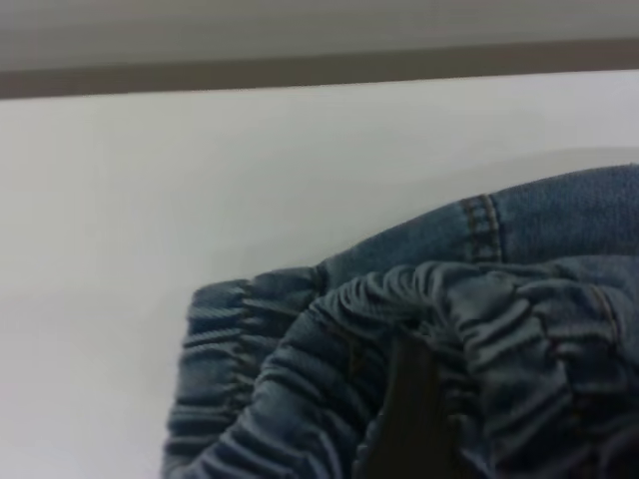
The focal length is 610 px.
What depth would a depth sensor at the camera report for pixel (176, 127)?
22.5 cm
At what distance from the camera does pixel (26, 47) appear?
24.7 cm
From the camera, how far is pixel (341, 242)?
21.4 cm
